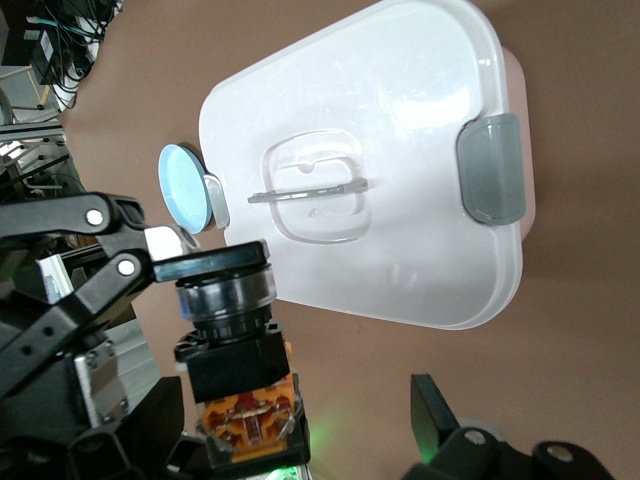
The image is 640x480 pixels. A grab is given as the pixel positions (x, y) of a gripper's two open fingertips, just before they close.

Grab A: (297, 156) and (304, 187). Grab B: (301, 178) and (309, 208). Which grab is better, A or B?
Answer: B

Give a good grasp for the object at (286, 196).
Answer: [[304, 177], [311, 208]]

